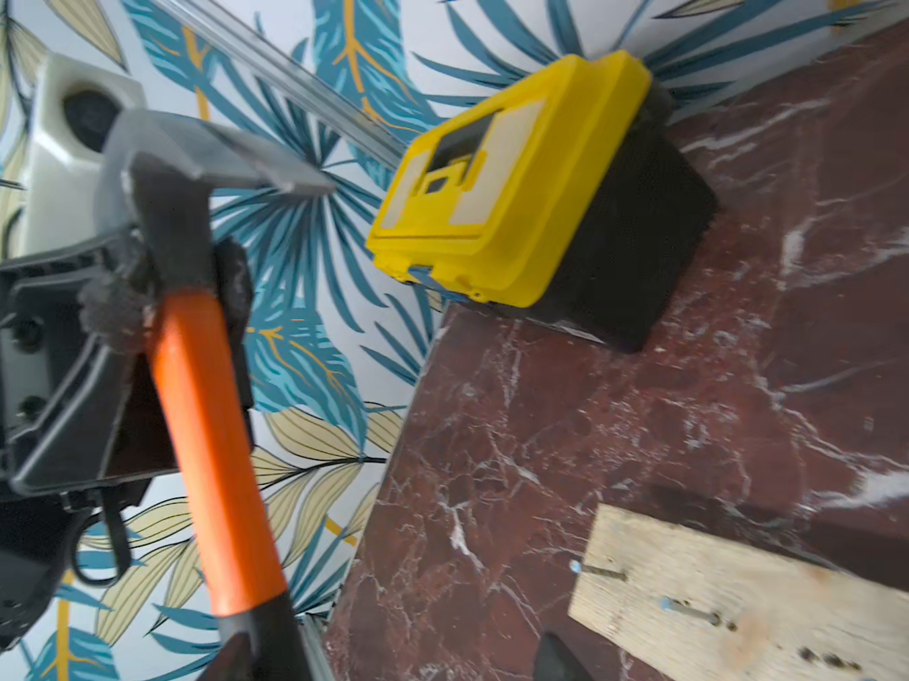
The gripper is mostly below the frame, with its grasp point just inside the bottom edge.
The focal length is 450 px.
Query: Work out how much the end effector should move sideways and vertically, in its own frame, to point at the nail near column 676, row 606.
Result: It's 16.7 cm to the right and 13.3 cm down in the gripper's frame.
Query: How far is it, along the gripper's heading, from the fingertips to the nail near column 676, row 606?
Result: 12.5 cm or so.
